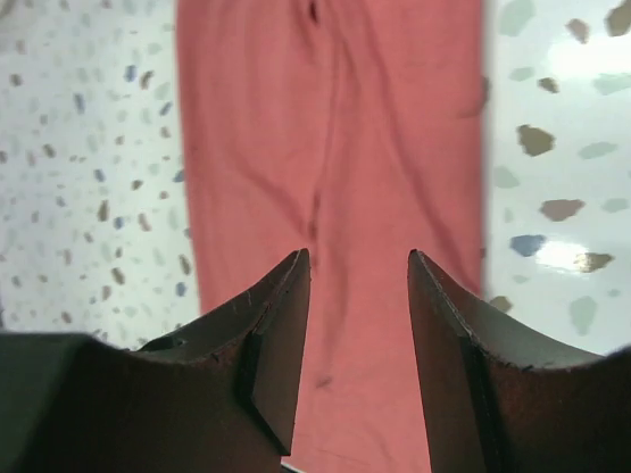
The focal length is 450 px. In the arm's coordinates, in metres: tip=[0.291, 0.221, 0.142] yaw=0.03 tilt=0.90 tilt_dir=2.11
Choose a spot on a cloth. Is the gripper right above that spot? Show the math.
Cloth: at (331, 40)
Spot straight below the gripper: (474, 214)
Gap right in the picture ≈ -0.092 m
Gap up in the picture ≈ 0.106 m
Picture right, in the arm's axes = (cos(yaw), sin(yaw)) = (cos(0.03), sin(0.03)) = (1.000, 0.030)
Picture up, in the arm's axes = (-sin(yaw), cos(yaw)) = (-0.030, 1.000)
Move = gap right * picture right + gap up * picture up = -0.092 * (1.000, 0.030) + 0.106 * (-0.030, 1.000) = (-0.095, 0.103) m
New position = tip + move = (0.291, 0.221) + (-0.095, 0.103) = (0.196, 0.324) m
Distance to move = sqrt((-0.095)^2 + 0.103^2) = 0.140 m
Lined up (within 0.02 m)? 0.140 >= 0.02, so no
